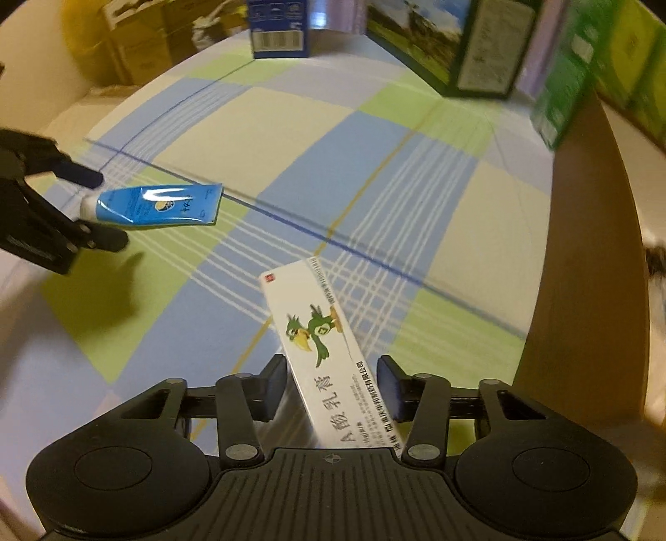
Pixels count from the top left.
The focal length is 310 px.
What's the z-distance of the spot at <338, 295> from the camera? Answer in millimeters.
~204 millimeters
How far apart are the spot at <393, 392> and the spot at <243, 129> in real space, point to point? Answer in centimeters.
~29.8 centimeters
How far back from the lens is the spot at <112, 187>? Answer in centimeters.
~25.4 centimeters
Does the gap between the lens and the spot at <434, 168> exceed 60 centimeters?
No
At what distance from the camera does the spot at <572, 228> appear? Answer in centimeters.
~18.3 centimeters
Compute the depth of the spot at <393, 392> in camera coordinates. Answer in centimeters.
~10.7 centimeters
